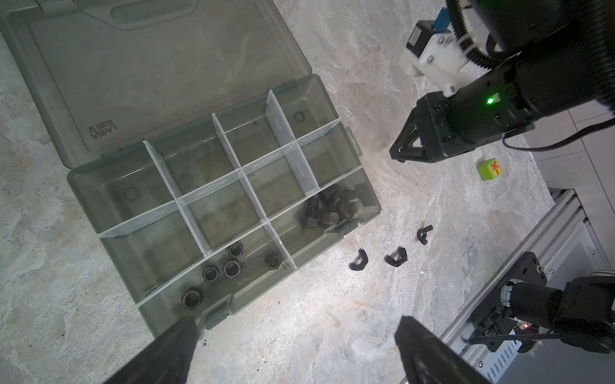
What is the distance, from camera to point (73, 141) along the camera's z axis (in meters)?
0.22

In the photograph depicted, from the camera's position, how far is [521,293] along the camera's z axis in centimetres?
37.3

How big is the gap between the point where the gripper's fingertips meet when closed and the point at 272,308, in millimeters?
213

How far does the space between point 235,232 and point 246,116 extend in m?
0.14

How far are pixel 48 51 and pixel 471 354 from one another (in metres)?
0.72

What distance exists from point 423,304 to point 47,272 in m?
0.50

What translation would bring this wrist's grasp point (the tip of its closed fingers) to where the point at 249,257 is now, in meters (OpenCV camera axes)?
(-0.065, 0.019, 0.188)

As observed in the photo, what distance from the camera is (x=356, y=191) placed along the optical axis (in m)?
0.29

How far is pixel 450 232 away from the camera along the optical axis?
0.39 metres

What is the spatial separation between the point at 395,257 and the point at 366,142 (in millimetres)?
182

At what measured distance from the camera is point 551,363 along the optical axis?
1.394 ft

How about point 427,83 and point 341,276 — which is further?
point 427,83

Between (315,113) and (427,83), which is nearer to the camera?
(315,113)

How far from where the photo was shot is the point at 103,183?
9.45 inches

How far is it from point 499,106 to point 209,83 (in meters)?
0.33

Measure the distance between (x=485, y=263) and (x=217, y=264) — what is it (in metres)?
0.48

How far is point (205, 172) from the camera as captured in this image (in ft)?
0.90

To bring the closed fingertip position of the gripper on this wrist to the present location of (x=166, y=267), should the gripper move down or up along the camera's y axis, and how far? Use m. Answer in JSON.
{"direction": "down", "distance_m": 0.023}

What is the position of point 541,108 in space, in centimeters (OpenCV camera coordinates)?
(21.1, -7.6, 18.7)

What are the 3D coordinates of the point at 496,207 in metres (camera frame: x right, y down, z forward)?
(0.394, 0.011, 0.427)

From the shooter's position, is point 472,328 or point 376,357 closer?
point 376,357

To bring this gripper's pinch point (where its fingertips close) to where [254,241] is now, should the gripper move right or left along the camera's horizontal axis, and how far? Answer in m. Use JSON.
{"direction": "left", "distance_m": 0.059}

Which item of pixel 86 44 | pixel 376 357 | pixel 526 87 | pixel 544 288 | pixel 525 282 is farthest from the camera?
pixel 525 282

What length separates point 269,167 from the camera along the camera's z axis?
0.30m

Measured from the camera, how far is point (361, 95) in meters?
0.36

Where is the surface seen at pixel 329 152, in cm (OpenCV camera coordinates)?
(4.6, -6.9, 32.6)

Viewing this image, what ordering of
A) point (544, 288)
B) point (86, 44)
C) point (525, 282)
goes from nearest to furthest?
point (86, 44)
point (544, 288)
point (525, 282)
